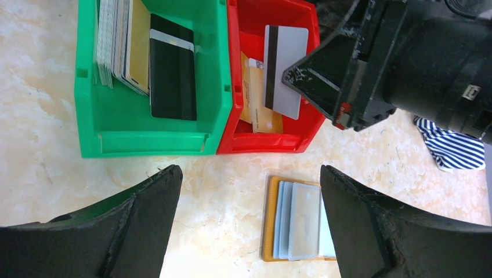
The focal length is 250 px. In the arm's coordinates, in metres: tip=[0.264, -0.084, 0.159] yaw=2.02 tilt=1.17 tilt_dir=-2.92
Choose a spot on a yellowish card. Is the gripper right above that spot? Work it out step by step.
Yellowish card: at (267, 119)
Going straight down, the gripper lands at: (188, 184)
Gap right in the picture ≈ 0.090 m
Gap up in the picture ≈ 0.084 m
Picture right, in the arm's axes = (cos(yaw), sin(yaw)) = (cos(2.02), sin(2.02)) = (-0.434, 0.901)
Picture up, in the arm's axes = (-sin(yaw), cos(yaw)) = (-0.901, -0.434)
Move = gap right × picture right + gap up × picture up = 0.090 × (-0.434, 0.901) + 0.084 × (-0.901, -0.434) = (-0.115, 0.045) m
New position = tip + move = (0.264, -0.084) + (-0.115, 0.045) = (0.149, -0.039) m
Distance to move = √((-0.115)² + 0.045²) = 0.123 m
Lined up (within 0.02 m)? 0.123 ≥ 0.02, so no
